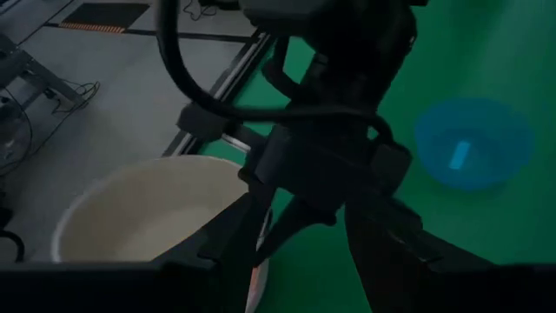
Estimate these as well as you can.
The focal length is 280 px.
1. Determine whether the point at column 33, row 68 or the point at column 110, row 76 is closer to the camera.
The point at column 33, row 68.
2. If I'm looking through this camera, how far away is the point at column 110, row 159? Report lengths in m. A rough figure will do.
2.1 meters.
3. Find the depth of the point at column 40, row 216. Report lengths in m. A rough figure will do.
2.0 meters.
